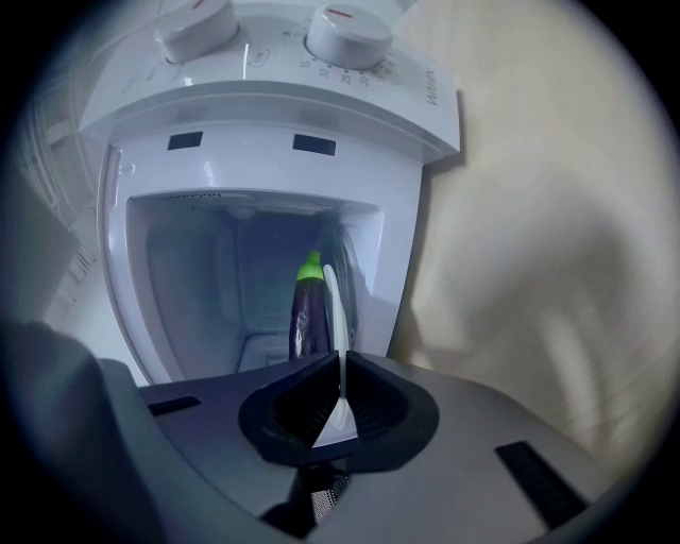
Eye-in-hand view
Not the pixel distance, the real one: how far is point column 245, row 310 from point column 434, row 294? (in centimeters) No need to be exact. 38 cm
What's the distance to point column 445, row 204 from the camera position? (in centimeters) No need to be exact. 12 cm
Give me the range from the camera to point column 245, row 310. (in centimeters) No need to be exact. 34 cm
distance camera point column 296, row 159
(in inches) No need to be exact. 3 in
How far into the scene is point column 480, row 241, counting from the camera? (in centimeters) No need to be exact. 9 cm
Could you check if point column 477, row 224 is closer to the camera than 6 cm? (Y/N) N
